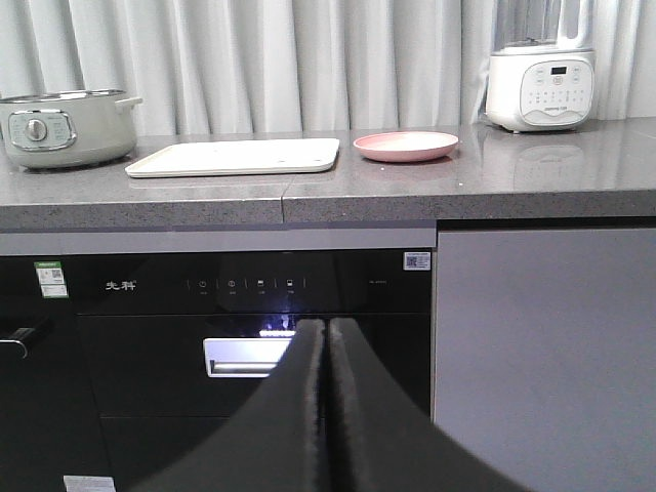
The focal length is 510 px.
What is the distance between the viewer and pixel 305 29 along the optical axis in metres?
1.28

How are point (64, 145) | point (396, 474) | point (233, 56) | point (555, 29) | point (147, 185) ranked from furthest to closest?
point (233, 56)
point (555, 29)
point (64, 145)
point (147, 185)
point (396, 474)

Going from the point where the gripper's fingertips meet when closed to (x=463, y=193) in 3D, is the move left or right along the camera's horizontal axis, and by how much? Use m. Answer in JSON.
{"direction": "right", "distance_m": 0.195}

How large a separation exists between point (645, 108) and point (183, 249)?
1.16 meters

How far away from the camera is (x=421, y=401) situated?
86.7cm

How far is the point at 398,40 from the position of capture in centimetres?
126.9

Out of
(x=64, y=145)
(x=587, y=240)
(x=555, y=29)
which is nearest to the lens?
(x=587, y=240)

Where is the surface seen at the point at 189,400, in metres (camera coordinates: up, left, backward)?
(-0.302, 0.246, -0.906)

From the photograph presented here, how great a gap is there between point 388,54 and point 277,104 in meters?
0.31

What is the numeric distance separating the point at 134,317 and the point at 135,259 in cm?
10.7

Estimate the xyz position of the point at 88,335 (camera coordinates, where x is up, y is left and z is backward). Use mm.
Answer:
(-181, 409, -875)

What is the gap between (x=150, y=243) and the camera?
2.634 ft

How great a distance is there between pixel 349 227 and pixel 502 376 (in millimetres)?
357

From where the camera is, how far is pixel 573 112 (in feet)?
3.55

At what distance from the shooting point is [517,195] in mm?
715

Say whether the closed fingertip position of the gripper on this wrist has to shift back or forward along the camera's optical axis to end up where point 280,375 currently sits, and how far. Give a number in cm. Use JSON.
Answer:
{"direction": "back", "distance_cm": 3.1}

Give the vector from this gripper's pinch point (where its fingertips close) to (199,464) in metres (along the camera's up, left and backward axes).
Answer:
(0.001, 0.016, 0.057)

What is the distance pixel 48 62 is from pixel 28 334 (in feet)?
2.73

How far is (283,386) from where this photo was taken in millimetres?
85

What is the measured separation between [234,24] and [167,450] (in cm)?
98.1

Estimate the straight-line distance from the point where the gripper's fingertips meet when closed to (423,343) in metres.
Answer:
0.74

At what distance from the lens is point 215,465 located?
2.46 inches

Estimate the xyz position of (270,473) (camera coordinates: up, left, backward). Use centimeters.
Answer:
(-2.9, 0.7, -6.1)

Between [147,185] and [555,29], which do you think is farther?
[555,29]

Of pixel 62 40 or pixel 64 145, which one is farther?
pixel 62 40

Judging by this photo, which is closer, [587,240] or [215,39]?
[587,240]

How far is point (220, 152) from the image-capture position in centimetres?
108.6
